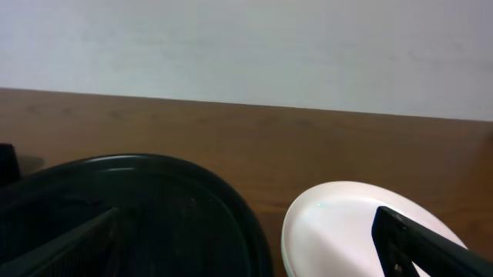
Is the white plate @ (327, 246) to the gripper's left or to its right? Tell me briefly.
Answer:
To reach the white plate @ (327, 246), the hand has to go right.
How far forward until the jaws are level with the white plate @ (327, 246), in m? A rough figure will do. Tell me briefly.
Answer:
Measured along the approach axis, the fingertips are short of the white plate @ (327, 246) by 0.13m.
